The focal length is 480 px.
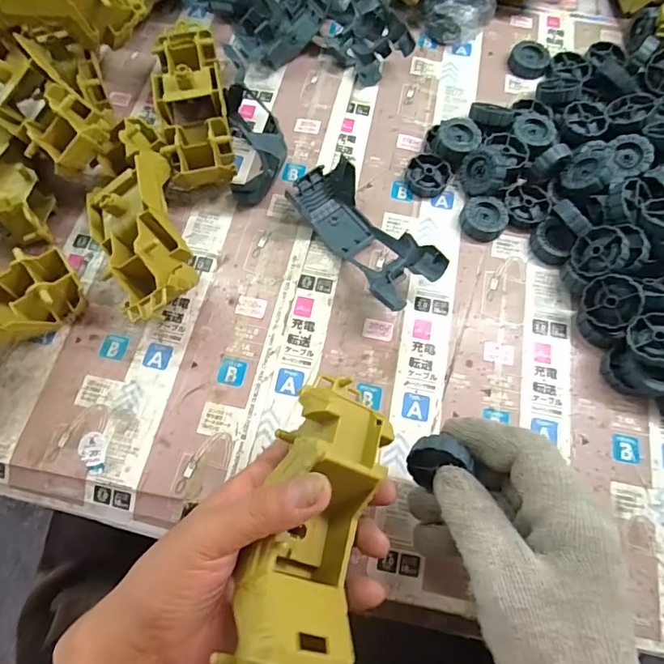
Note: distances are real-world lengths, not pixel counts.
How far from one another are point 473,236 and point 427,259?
0.07 metres

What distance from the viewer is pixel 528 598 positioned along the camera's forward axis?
21.4 centimetres

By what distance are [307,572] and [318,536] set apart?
0.02m

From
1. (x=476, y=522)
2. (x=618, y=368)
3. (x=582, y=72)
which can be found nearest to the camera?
(x=476, y=522)

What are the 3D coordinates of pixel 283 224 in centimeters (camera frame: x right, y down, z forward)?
(-4.1, -9.2, 40.9)

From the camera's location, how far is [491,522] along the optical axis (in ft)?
0.79

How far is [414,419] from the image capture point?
13.86 inches

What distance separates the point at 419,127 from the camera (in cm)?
45.2

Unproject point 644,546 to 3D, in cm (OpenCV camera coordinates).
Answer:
(21.3, 14.7, 32.6)

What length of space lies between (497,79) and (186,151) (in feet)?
1.04

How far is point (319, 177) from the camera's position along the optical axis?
15.80 inches

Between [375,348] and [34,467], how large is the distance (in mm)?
262

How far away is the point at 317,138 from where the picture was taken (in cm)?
44.2

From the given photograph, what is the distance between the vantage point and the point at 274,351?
0.37 m

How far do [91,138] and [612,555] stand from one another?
422 millimetres

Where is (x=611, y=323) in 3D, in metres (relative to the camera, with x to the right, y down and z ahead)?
(0.211, -0.006, 0.359)

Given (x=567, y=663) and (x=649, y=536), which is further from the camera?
(x=649, y=536)

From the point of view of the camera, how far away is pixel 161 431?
0.35 m

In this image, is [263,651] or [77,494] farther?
[77,494]

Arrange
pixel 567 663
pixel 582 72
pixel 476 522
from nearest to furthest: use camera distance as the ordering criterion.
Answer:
pixel 567 663
pixel 476 522
pixel 582 72

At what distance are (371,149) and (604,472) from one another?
0.33 m

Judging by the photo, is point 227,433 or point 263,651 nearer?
point 263,651

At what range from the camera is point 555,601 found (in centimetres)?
21.2
